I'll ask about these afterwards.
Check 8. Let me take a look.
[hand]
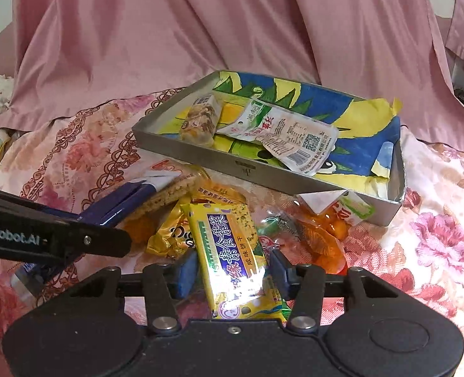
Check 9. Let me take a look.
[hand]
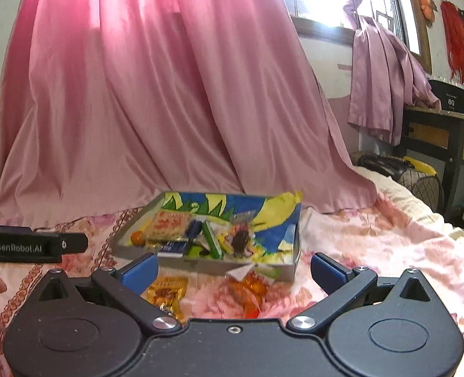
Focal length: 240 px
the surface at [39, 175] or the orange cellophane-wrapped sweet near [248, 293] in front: The orange cellophane-wrapped sweet near [248, 293]
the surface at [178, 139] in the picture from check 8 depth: 277 mm
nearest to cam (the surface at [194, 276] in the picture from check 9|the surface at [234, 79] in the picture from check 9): The surface at [194, 276] in the picture from check 9
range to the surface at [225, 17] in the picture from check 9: 544 mm
